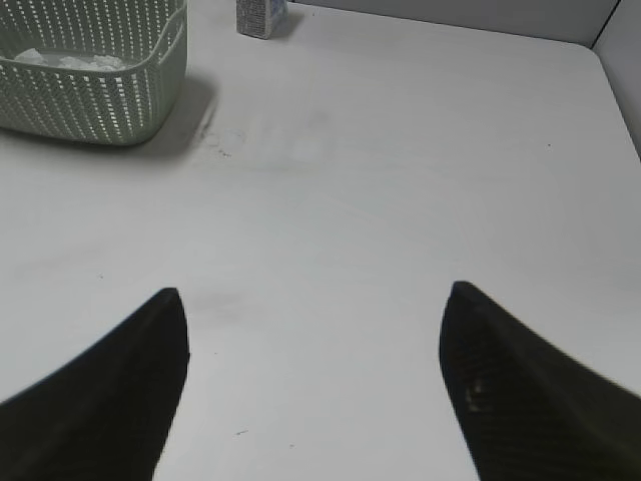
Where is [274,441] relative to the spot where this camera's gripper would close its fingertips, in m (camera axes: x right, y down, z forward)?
(-0.027, 0.104, 0.170)

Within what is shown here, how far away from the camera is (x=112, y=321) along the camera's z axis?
33.2 centimetres

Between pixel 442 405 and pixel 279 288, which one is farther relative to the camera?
pixel 279 288

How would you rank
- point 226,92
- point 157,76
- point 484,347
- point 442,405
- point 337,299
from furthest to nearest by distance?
point 226,92, point 157,76, point 337,299, point 442,405, point 484,347

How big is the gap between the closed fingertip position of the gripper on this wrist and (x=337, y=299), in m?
0.238

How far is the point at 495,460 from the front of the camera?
0.094m

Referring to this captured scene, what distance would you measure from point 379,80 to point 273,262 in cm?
26.8

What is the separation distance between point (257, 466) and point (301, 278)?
0.131 meters

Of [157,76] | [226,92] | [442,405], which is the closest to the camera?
[442,405]

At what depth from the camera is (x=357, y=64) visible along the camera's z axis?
1.828 feet

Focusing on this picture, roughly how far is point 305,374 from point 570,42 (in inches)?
21.75

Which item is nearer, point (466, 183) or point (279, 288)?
point (279, 288)

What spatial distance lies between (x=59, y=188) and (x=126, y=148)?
6.7cm

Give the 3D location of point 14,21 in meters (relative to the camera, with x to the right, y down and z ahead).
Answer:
(-0.306, -0.199, 0.491)

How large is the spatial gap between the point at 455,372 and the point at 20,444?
8.5 cm

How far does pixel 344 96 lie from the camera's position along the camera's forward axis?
51.6cm

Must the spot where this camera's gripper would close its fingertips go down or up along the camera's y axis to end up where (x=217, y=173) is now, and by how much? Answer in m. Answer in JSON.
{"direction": "up", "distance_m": 0.068}

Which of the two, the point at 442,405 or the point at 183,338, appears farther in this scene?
the point at 442,405

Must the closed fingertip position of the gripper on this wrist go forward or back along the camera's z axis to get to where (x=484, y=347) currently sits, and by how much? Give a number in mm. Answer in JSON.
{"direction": "back", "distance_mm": 25}

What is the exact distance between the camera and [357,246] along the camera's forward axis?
39.1cm

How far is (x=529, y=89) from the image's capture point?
1.806ft

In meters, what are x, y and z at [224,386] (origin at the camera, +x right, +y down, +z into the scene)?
(-0.061, 0.103, 0.310)

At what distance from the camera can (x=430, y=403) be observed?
31.4 cm

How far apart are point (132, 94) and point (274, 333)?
21.9cm

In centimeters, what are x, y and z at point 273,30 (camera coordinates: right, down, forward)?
(-5.8, -22.8, 58.7)

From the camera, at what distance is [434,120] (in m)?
0.502

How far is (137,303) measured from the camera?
0.342m
